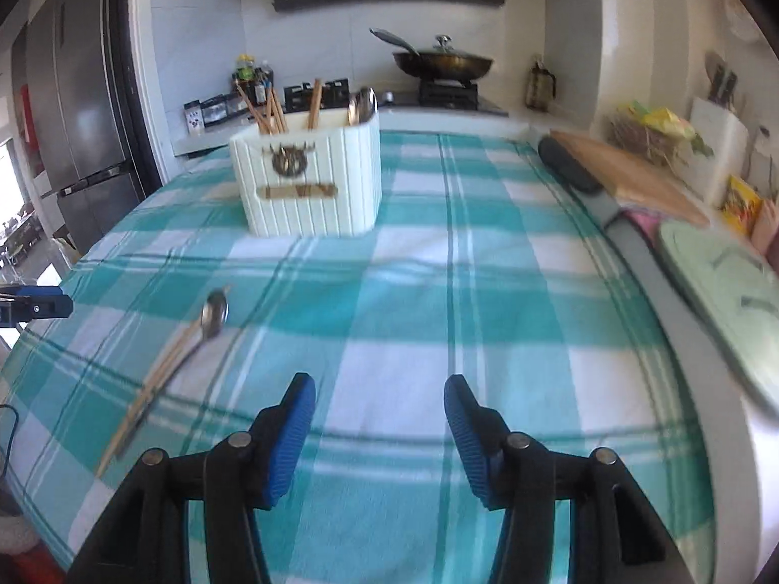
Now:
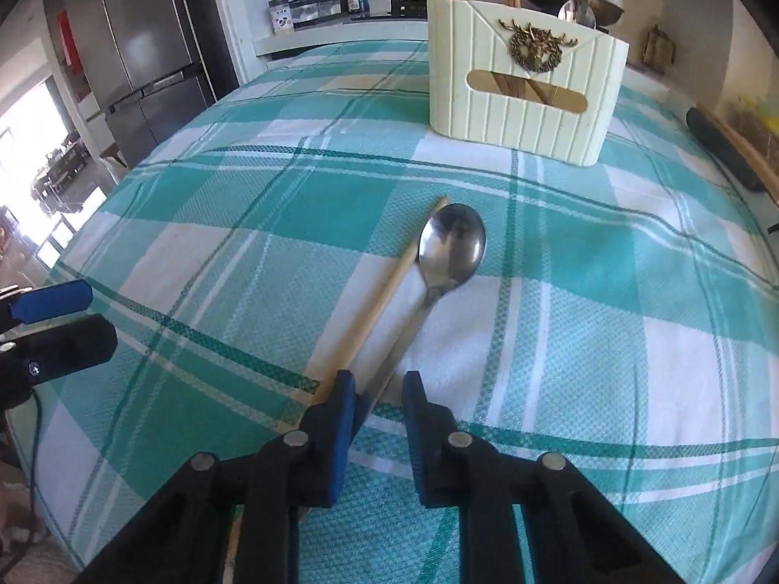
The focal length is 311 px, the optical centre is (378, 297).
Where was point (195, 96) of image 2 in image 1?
[128, 189]
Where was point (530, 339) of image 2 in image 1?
[244, 361]
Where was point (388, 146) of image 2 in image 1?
[217, 249]
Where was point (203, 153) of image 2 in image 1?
[119, 257]
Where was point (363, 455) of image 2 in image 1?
[157, 418]
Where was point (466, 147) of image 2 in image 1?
[265, 241]
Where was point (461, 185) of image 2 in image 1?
[245, 272]
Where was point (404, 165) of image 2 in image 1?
[220, 263]
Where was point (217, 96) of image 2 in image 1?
[143, 194]
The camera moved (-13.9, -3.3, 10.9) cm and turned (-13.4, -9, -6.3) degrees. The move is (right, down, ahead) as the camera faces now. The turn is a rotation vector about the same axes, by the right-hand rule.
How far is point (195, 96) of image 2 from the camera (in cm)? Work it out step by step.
In image 1: (128, 189)
Lens distortion: too large to triangulate
Depth by eye ≈ 67.9 cm
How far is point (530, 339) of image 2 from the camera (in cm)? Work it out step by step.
In image 1: (244, 361)
Lens distortion: too large to triangulate
Depth by eye ≈ 12.9 cm
